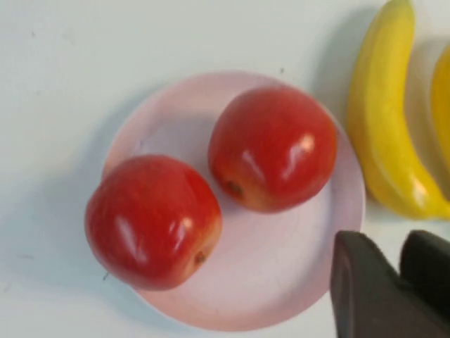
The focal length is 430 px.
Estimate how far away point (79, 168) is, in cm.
32.0
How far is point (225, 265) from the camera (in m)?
0.30
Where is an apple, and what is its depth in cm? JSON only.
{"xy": [153, 218], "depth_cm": 22.8}
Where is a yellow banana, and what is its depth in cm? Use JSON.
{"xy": [441, 74], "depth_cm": 32.9}
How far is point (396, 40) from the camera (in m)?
0.32
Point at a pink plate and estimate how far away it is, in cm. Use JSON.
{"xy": [266, 271], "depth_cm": 30.3}
